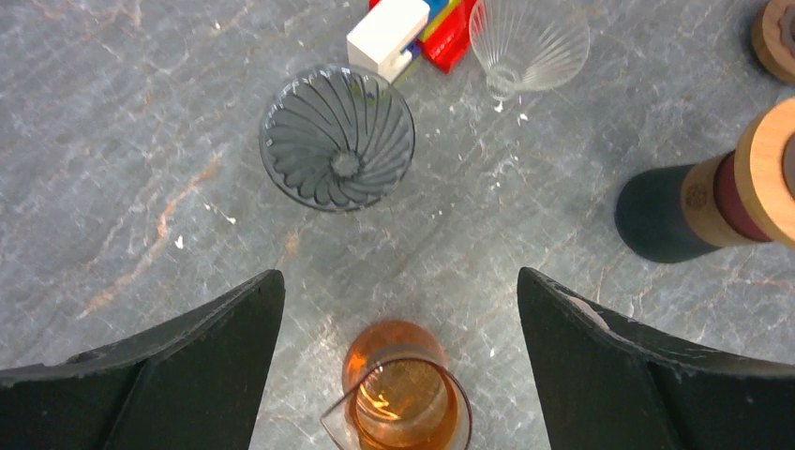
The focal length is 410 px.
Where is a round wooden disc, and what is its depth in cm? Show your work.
Pixel: (766, 196)
Endpoints: (765, 113), (765, 232)
Apparent span = 232 - 113 = 119 px
Actual span ~ 7.3 cm
Distance = focal length * actual span / apparent span = 410 * 7.3 / 119 = 25.2 cm
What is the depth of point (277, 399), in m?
0.338
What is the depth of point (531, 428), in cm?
35.0
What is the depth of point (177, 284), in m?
0.345
